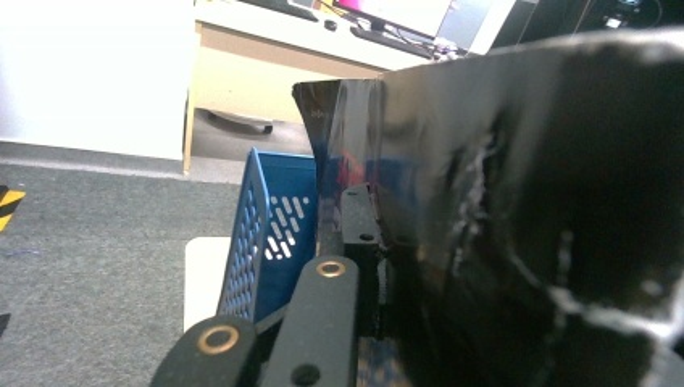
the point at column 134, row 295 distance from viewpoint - 107 cm.
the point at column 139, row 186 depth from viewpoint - 145 cm.
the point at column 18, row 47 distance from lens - 117 cm.
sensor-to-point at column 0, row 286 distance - 97 cm.
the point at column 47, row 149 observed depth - 137 cm.
